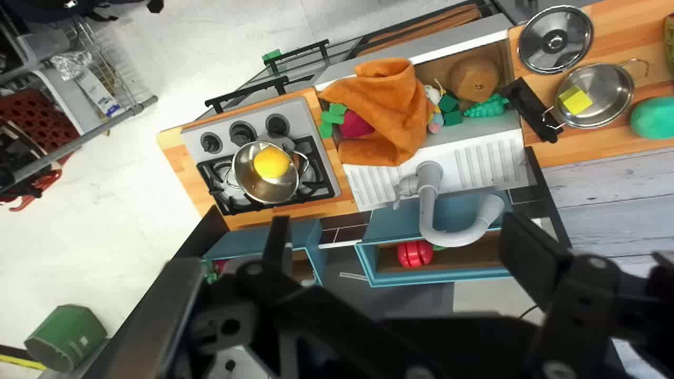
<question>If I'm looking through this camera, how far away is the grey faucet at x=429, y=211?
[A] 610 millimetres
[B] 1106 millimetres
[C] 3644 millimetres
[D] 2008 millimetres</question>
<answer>[A]</answer>
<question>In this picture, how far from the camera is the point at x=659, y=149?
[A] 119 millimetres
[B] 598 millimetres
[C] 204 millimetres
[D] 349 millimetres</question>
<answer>[B]</answer>
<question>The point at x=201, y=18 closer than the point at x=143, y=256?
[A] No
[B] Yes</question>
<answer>[B]</answer>
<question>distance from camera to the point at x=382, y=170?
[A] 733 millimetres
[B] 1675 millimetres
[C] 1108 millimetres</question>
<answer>[A]</answer>
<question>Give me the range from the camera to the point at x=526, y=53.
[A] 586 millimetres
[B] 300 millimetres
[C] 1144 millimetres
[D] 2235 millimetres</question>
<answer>[A]</answer>
